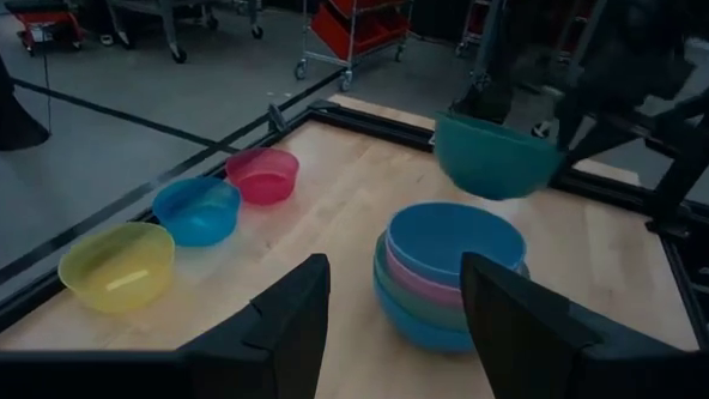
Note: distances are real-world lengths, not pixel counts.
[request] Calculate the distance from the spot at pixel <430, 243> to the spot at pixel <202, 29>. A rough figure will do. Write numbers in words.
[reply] Four hundred sixty-eight centimetres.
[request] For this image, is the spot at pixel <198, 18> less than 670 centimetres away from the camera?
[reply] Yes.
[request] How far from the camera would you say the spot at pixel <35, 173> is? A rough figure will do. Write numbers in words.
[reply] One hundred ninety-one centimetres.
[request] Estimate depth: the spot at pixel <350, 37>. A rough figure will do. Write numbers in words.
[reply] Three hundred fourteen centimetres.
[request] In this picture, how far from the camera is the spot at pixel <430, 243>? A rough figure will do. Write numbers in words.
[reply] Forty-four centimetres.
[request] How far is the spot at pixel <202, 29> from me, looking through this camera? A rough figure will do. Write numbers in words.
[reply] Four hundred thirty-two centimetres.
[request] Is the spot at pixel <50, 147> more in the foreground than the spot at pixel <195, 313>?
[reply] No.
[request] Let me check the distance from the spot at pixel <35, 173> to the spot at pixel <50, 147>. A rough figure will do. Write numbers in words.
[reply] Twenty-five centimetres.
